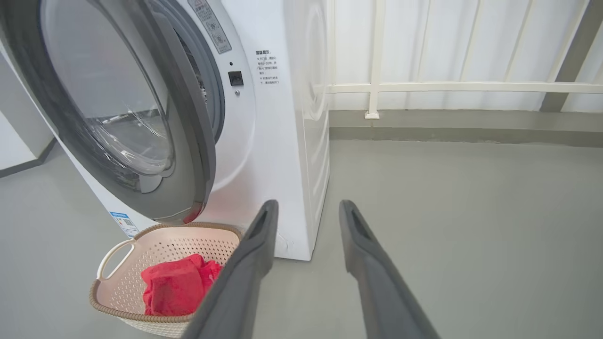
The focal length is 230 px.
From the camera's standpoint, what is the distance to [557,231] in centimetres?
53.5

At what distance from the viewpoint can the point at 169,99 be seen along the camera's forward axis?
8.86 inches

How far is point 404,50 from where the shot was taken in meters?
0.96

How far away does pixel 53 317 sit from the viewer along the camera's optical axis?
481 millimetres

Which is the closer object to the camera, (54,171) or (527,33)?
(527,33)

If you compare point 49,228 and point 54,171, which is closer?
point 49,228

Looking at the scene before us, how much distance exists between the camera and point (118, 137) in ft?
1.45

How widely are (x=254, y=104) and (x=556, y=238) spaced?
0.75 metres

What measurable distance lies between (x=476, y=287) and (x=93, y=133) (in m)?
0.82

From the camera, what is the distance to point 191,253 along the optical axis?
0.56 meters

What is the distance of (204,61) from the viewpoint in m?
0.34

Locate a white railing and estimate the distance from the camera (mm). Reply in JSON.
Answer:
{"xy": [423, 87], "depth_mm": 998}

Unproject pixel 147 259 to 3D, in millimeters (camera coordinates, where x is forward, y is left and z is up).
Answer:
(520, 354, -210)

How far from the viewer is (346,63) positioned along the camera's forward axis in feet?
3.33

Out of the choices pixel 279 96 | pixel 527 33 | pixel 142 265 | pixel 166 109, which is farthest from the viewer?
pixel 527 33

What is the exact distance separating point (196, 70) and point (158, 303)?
0.37 meters

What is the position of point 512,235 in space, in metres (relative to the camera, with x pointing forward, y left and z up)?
(0.547, -0.518, -0.165)

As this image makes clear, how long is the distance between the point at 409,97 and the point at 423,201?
2.070 ft
